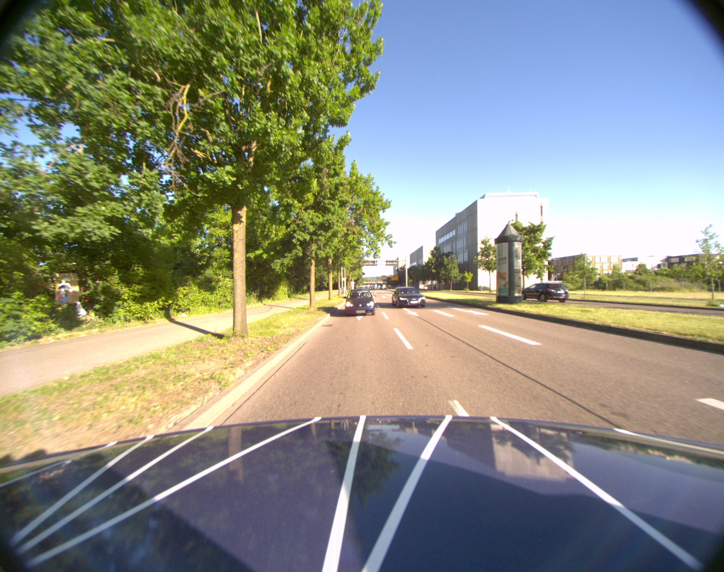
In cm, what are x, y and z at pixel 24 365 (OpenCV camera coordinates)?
(-681, 154, 511)

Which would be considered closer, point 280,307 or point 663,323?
point 663,323

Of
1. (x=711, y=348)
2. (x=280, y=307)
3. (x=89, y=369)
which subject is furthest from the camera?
(x=280, y=307)

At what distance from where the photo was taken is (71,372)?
4.78m

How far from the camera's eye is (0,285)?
20.2 ft

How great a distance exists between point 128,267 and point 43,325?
2.88 metres

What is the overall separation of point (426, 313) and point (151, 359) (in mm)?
12380

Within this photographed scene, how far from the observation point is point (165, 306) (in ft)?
32.2

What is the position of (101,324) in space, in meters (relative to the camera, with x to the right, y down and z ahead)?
(-8.44, 1.16, 8.19)

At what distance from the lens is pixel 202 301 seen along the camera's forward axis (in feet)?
42.8

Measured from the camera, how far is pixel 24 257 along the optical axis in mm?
6191

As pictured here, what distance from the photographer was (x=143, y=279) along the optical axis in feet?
30.3

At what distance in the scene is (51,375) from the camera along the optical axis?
4.59 meters

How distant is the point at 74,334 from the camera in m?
7.29

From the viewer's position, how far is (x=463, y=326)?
33.3ft

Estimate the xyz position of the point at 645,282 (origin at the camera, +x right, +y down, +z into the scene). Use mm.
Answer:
(55162, -1232, 49633)

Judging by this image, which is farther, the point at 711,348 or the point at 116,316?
the point at 116,316

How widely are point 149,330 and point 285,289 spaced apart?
1880 centimetres

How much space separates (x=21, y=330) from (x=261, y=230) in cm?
619

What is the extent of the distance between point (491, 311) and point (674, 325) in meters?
6.93

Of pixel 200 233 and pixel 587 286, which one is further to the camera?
pixel 587 286

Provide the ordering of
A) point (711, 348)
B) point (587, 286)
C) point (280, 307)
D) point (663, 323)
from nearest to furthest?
point (711, 348) < point (663, 323) < point (280, 307) < point (587, 286)

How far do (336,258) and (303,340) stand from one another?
2277 cm
